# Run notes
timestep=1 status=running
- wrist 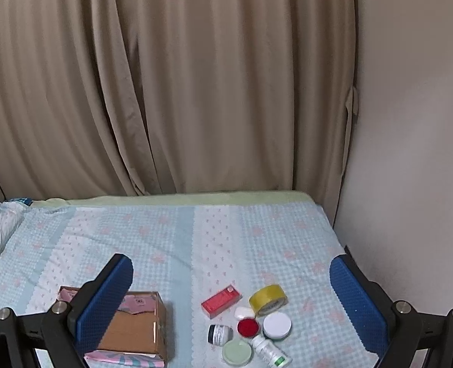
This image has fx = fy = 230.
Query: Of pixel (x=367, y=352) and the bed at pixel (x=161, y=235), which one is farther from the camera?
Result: the bed at pixel (x=161, y=235)
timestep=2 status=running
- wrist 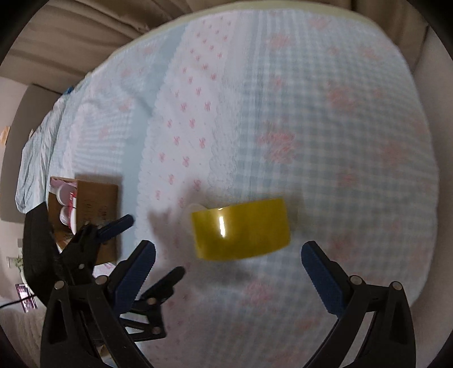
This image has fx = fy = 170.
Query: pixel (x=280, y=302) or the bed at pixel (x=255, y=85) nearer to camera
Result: pixel (x=280, y=302)
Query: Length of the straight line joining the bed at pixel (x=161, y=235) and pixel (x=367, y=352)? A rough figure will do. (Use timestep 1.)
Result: 72 cm
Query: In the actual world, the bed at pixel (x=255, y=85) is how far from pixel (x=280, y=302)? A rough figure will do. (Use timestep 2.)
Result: 28 cm
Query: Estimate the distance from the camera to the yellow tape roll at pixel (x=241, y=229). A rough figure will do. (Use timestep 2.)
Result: 12 cm
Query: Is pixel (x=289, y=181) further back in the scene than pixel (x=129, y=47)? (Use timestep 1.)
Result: yes
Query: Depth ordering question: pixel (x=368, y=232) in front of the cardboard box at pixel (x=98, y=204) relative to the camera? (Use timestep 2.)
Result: yes
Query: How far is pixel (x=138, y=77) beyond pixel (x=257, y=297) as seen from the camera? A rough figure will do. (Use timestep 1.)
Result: 33 cm
